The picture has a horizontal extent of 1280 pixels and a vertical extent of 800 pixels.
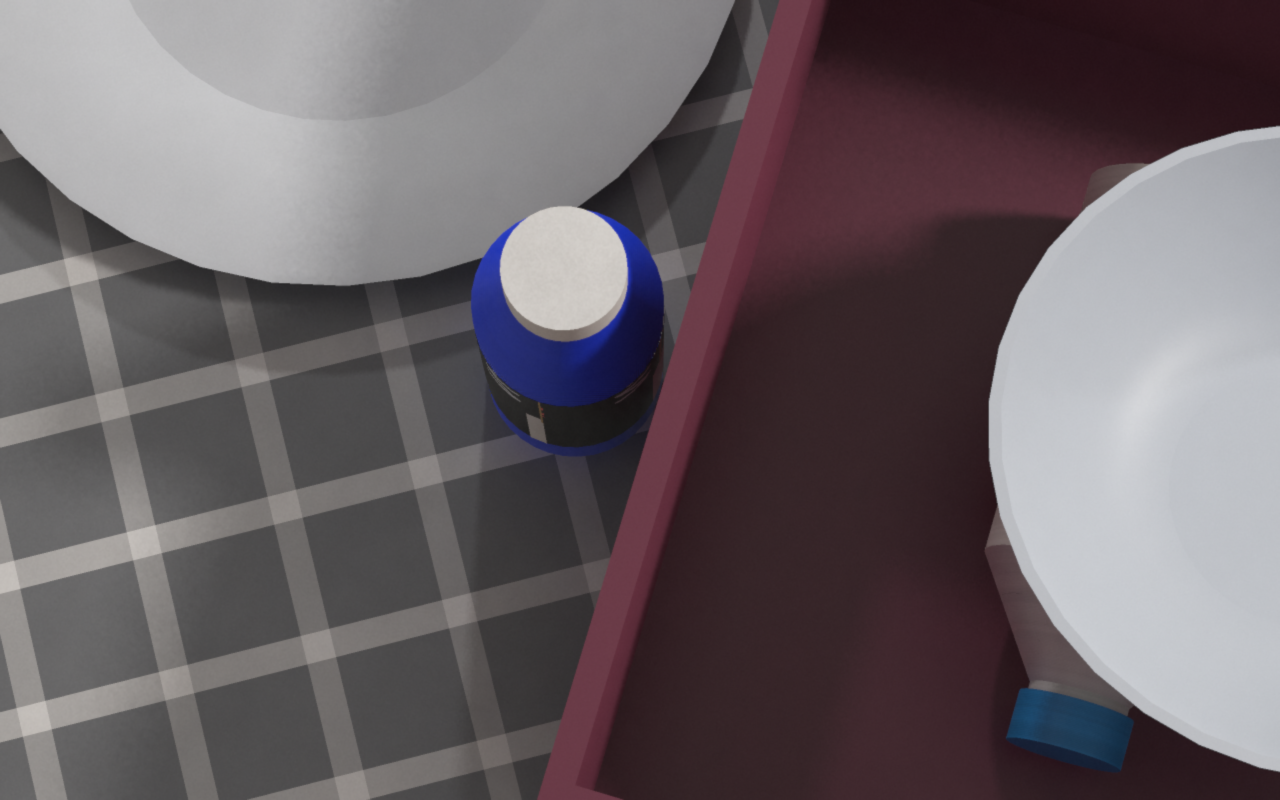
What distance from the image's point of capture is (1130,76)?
0.943 meters

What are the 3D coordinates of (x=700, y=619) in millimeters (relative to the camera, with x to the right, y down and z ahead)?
(16, 58, 916)

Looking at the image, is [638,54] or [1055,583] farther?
[638,54]

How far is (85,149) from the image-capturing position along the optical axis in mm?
929

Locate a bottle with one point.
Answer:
(570, 330)

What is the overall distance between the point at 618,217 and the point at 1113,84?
141mm

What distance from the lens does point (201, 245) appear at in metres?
0.923

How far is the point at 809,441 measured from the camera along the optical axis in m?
0.925

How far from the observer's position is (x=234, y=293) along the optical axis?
3.070 feet

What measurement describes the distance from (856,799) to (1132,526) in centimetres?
11.7

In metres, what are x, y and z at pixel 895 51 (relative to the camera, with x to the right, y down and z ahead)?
(0.070, -0.096, 0.945)

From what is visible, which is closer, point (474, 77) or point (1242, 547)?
point (1242, 547)

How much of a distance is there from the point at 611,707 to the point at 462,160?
162mm

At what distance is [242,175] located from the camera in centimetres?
93.1

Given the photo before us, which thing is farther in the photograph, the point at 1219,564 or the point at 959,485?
the point at 959,485

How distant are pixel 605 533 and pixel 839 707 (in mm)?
78

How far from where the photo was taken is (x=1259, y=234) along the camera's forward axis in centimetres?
85.4

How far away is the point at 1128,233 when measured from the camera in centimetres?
84.1
